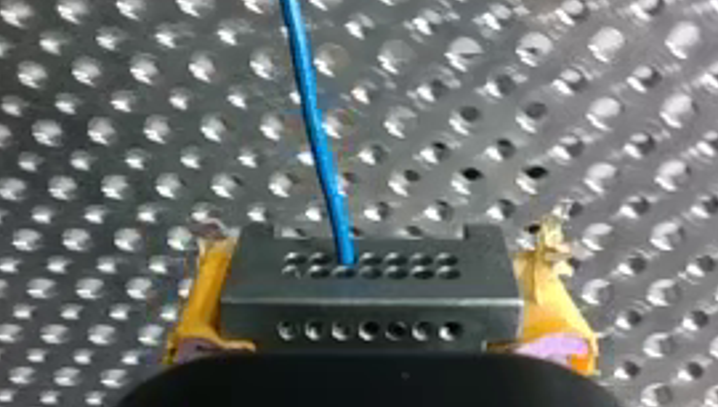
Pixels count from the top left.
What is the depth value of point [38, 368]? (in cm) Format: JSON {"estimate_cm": 32.0}
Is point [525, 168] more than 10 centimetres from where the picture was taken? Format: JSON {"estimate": true}
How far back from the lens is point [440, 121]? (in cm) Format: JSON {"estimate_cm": 24.6}
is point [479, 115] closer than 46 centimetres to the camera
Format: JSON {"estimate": true}
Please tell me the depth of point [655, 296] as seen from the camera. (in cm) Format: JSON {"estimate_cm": 25.4}
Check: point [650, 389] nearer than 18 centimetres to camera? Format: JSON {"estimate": false}
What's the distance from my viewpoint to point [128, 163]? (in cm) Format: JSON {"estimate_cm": 27.4}
